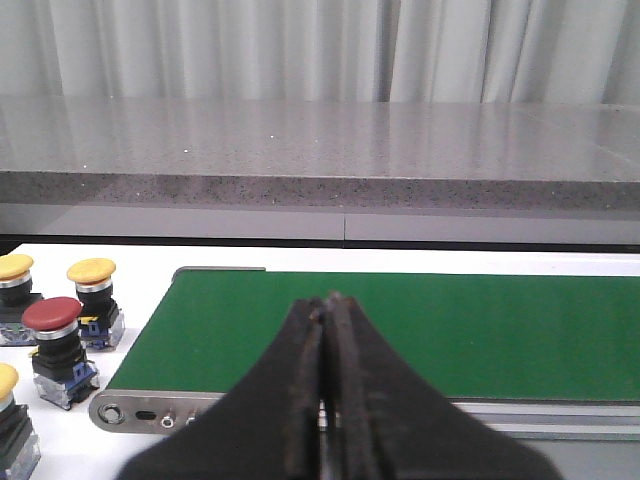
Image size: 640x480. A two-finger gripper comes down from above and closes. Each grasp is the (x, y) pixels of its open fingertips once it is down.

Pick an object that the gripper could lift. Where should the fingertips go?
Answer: [[26, 373], [84, 320]]

